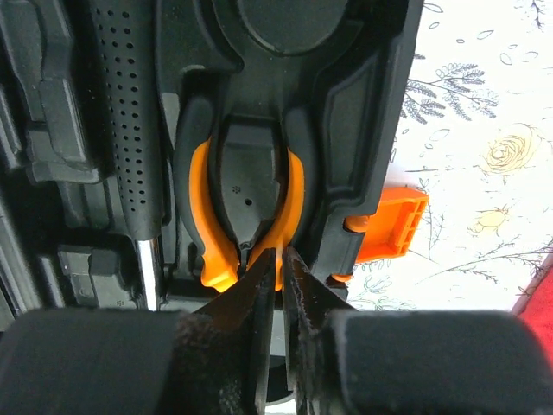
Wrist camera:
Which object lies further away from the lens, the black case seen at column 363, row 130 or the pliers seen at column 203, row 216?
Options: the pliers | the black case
the pliers
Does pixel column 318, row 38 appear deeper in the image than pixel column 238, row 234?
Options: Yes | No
No
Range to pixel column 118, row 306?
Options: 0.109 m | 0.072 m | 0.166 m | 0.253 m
0.166 m
